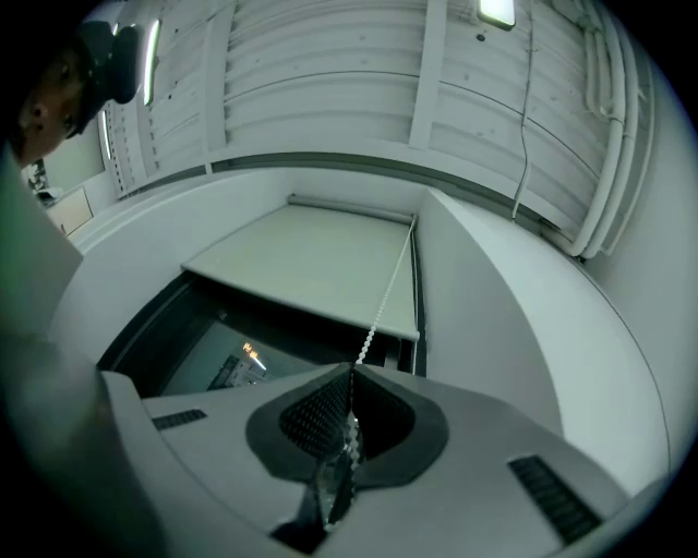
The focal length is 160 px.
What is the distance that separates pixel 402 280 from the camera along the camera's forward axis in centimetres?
48.7

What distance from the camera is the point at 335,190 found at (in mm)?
929

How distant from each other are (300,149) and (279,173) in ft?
0.987

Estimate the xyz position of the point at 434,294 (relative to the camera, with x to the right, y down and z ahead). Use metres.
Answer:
(0.218, 0.044, 0.395)

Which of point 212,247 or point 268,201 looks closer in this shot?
point 212,247

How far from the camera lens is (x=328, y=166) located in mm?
1028

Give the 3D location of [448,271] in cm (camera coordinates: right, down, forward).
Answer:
(22.6, -1.3, 34.4)

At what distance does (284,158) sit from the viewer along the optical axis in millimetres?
1074

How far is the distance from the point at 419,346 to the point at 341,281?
25.6cm

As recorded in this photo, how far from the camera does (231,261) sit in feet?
1.556

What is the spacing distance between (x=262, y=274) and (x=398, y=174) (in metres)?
1.033

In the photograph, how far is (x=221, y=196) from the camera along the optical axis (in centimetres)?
52.7

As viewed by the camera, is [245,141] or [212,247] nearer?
[212,247]

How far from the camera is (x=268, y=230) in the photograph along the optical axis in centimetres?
65.8

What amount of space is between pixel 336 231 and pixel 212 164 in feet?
5.165

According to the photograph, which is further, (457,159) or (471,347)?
(457,159)

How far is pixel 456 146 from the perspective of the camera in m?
0.838

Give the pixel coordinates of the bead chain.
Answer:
(387, 293)
